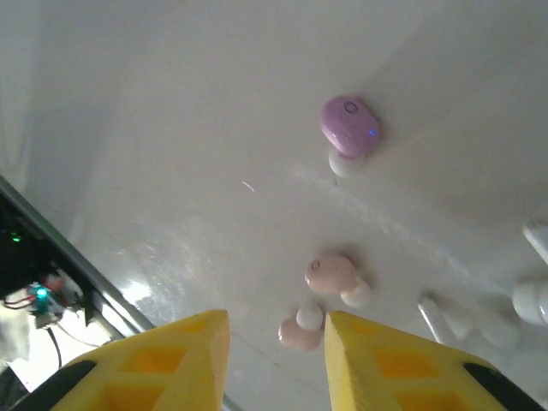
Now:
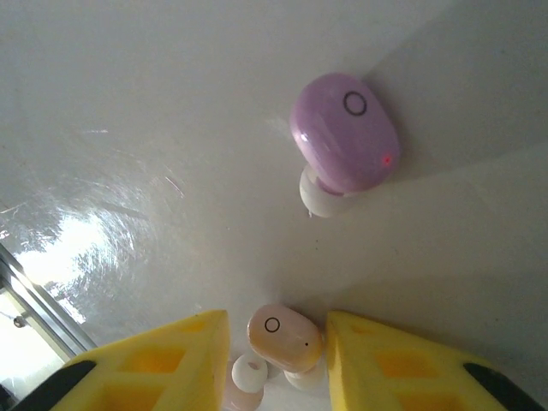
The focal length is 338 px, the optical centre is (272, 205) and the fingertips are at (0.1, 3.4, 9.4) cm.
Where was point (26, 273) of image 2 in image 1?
[123, 296]
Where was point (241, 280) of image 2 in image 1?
[297, 245]
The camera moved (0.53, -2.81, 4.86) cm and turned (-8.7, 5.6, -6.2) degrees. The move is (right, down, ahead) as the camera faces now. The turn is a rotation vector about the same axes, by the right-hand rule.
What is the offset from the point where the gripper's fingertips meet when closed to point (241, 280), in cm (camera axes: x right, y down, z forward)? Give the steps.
Same point in image 1: (297, 245)
Lens distortion: small
Corrected for the turn = (297, 245) rotated by (8.7, -5.6, 6.2) degrees = (262, 194)
Parallax in y = 194 − 280 = -86 px
Pixels from centre = 194 − 205 = -11 px
Depth = (focal length × move down − pixels from centre × move ahead) ÷ parallax = (338 × (-2.81) − (-11) × 4.86) ÷ (-86) = (-949.78 − (-53.46)) ÷ (-86) = -896.32 ÷ (-86) = 10.4 cm
Right of the camera = (x − centre x) × depth ÷ focal length = (241 − 272) × 10.4 ÷ 338 = -1.0 cm
Down from the camera = (y − centre y) × depth ÷ focal length = (280 − 205) × 10.4 ÷ 338 = 2.3 cm
From the fingertips = (right, down, depth) − fingertips = (-1.0, 2.3, 10.4) − (0.1, 3.4, 9.4) = (-1.1, -1.1, 1.0) cm
Between the fingers? maybe
